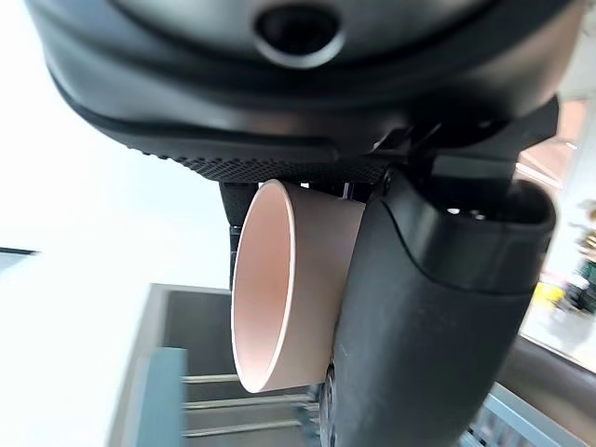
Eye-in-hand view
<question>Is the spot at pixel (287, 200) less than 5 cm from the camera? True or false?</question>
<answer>false</answer>
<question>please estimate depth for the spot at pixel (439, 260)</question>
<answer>approx. 6.0 cm</answer>
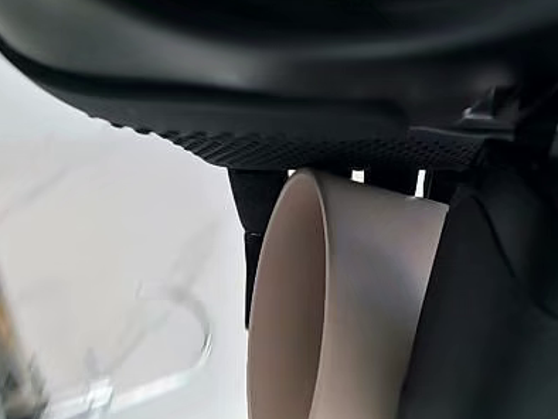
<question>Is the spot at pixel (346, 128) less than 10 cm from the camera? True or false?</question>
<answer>true</answer>
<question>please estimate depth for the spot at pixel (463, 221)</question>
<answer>approx. 6.5 cm</answer>
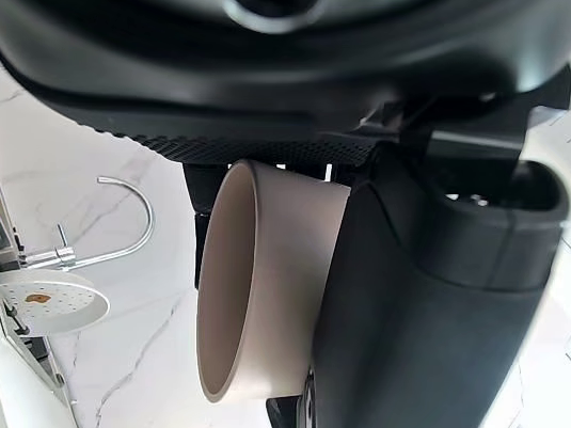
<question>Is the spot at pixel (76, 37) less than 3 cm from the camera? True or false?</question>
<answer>false</answer>
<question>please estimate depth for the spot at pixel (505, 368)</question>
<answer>approx. 6.2 cm</answer>
